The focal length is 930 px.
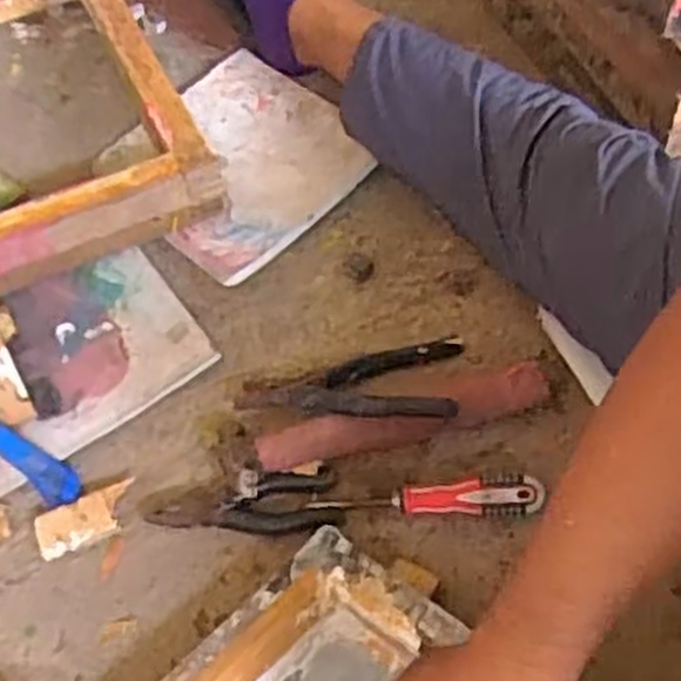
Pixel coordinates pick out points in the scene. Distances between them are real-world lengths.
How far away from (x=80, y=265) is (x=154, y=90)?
177 mm

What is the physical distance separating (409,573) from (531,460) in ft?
0.435

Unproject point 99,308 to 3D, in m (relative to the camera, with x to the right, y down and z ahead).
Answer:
(-0.215, -0.029, 0.828)

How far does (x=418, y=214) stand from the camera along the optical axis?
2.831ft

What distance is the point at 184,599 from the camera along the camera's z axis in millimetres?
677

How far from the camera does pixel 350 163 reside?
88.5cm

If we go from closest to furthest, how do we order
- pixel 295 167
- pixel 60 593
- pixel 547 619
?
pixel 547 619
pixel 60 593
pixel 295 167

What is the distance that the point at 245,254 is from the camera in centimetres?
85.0

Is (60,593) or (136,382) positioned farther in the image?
(136,382)

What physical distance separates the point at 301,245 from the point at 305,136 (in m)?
0.128

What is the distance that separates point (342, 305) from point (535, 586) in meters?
0.411

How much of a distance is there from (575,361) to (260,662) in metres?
0.315

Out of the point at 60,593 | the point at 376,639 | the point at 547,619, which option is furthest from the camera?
the point at 60,593

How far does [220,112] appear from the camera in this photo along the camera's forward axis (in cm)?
95.1

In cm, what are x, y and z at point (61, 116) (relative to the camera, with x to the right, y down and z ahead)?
(-29.5, -23.6, 97.6)

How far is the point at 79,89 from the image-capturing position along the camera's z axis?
0.995 meters

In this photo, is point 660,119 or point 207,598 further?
point 660,119

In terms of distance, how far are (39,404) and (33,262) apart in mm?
130

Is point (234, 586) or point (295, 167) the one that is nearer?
point (234, 586)

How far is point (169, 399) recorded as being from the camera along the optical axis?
0.780 m

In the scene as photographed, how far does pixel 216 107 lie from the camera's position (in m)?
0.955

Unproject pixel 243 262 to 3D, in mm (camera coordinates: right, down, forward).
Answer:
(-88, -71, 845)

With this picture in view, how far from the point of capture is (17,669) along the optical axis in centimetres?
65.9
